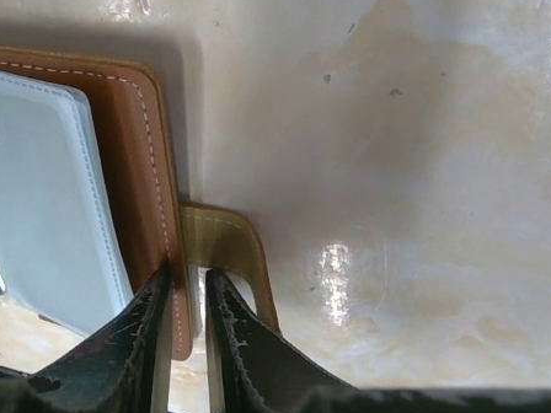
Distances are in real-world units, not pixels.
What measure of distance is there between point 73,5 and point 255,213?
6.2cm

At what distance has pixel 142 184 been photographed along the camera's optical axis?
123 millimetres

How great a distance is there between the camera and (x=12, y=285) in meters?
0.162

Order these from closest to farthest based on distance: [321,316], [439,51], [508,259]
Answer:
[439,51]
[508,259]
[321,316]

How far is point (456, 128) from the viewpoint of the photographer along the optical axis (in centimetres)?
10.4

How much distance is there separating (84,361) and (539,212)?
3.53 inches

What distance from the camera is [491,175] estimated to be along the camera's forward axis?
0.108m

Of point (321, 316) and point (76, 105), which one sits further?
point (321, 316)

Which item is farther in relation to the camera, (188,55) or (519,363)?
(519,363)

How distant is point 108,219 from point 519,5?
0.308 feet

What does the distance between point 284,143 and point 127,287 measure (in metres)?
0.061

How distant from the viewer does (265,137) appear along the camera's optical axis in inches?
4.54

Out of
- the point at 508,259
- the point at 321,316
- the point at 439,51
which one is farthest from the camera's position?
the point at 321,316

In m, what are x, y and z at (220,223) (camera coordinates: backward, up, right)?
(-0.131, -0.004, -0.014)

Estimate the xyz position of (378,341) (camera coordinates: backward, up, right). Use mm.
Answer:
(-148, -36, 27)

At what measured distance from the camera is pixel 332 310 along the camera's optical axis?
0.144 meters

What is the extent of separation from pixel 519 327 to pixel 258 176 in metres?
0.070

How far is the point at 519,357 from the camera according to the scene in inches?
5.40

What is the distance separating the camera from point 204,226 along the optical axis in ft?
0.435

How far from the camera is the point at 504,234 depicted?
0.381 feet

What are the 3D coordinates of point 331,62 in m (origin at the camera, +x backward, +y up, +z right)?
(-0.101, 0.027, 0.010)

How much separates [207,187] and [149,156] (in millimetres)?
17
